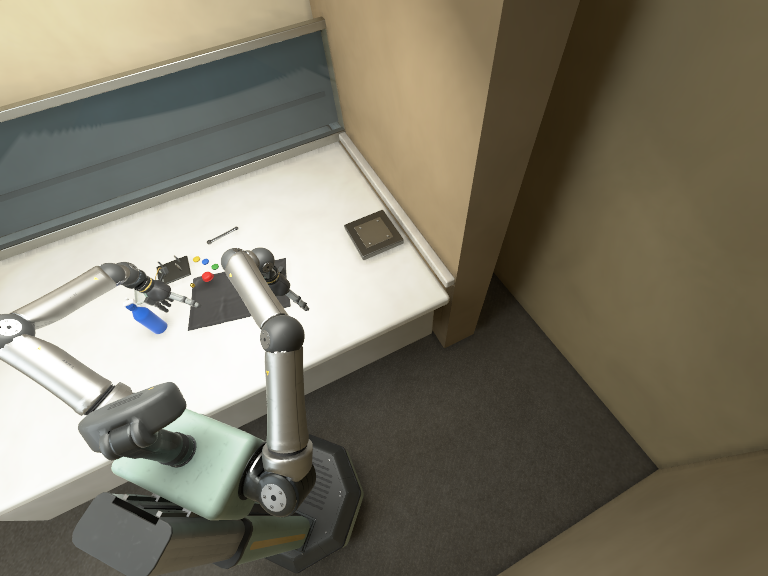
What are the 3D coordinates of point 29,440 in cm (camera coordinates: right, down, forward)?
(-139.0, 59.8, 135.6)

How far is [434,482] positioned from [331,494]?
555 mm

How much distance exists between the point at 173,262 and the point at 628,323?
87.60 inches

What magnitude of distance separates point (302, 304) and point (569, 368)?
1.73m

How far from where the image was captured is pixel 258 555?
1.06 m

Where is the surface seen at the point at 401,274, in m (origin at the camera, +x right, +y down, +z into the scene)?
(0.084, -0.064, 1.652)

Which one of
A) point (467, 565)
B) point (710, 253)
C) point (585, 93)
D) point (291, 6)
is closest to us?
point (710, 253)

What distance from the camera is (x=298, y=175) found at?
2.12 meters

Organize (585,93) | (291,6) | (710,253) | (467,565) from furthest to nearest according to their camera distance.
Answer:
(291,6) > (467,565) > (585,93) > (710,253)

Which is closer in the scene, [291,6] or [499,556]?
[499,556]

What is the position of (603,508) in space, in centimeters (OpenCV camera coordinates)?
(105.0, 105.5, 165.6)

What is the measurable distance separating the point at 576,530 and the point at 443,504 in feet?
1.97

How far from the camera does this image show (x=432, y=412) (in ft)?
6.58

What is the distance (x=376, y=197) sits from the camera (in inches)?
77.02

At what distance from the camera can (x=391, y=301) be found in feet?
5.17

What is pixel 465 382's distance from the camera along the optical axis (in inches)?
82.15

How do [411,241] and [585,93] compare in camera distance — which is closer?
[585,93]

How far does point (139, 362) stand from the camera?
1505 mm

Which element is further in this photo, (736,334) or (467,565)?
(467,565)

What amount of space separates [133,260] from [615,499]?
2729 millimetres

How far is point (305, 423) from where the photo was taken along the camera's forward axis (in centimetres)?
80.5

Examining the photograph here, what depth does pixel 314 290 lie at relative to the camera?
1.64m

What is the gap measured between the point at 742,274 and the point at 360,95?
1660 millimetres
